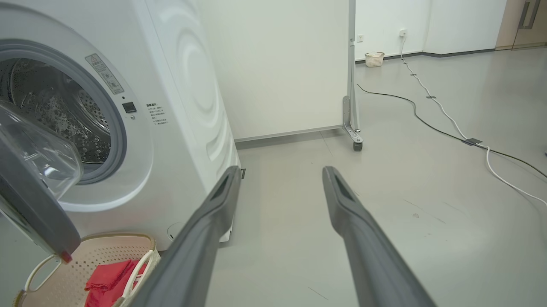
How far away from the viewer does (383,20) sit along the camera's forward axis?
277.3 centimetres

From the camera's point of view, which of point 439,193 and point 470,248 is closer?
point 470,248

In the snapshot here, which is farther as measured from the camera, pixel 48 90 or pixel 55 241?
pixel 48 90

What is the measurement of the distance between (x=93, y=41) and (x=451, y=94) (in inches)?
76.79

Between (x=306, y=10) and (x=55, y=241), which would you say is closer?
(x=55, y=241)

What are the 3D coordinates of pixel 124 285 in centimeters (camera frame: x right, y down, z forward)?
(-36.0, 27.8, 50.0)

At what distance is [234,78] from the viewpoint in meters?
0.944

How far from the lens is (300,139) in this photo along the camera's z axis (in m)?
1.214

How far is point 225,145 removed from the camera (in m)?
0.795

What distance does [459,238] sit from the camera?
54.0 cm

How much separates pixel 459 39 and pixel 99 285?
12.917 ft

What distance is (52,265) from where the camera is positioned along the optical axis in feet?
1.698

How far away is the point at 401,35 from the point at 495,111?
8.007ft

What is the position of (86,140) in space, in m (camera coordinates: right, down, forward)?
(-0.479, -0.081, 0.530)

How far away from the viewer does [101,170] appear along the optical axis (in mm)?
501

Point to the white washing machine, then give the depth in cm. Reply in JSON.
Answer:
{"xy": [180, 106], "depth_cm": 45.1}

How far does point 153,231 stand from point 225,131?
42.7cm

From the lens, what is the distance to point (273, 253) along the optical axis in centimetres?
61.1
